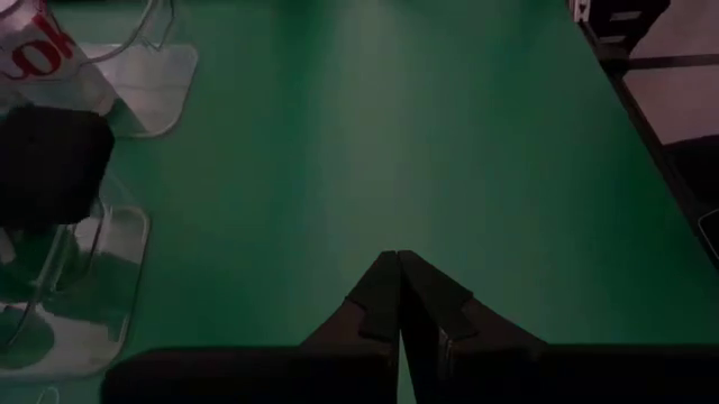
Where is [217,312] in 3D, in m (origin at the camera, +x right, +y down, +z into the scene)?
(-0.114, 0.084, 0.286)

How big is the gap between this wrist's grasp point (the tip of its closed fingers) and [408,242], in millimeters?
205

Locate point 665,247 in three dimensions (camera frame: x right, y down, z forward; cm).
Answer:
(25.7, 3.5, 30.5)

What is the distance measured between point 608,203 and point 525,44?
0.222 meters

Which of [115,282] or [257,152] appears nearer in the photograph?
[115,282]

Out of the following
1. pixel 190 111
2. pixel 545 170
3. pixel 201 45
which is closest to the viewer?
pixel 545 170

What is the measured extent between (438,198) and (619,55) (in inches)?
11.77

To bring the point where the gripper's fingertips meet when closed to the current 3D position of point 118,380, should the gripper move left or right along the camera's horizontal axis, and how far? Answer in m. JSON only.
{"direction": "left", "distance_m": 0.035}

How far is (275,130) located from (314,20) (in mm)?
185

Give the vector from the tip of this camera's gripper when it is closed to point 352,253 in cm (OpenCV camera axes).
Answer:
(-1.9, 2.1, 19.8)

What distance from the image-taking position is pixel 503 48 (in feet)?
1.413

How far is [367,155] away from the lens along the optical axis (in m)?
0.357

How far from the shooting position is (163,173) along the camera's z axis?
0.351m

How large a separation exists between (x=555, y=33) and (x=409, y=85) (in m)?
0.205

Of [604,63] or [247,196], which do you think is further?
[604,63]

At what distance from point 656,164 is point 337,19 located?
39.1 cm

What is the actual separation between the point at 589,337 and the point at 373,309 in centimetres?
27.6

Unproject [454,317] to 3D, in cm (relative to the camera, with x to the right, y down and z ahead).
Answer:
(1.7, 2.0, 6.6)

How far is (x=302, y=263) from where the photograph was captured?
0.998ft

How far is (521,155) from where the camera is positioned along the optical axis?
35.3cm

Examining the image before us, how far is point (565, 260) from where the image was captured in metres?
0.301

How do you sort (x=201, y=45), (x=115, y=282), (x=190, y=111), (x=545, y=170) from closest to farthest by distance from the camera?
(x=115, y=282)
(x=545, y=170)
(x=190, y=111)
(x=201, y=45)

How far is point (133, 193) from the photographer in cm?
34.1

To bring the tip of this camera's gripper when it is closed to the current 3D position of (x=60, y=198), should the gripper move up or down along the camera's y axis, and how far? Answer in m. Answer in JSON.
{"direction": "up", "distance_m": 0.022}

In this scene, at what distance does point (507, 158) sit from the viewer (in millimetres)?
352

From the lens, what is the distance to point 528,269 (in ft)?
0.978

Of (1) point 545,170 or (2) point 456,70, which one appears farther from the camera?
(2) point 456,70
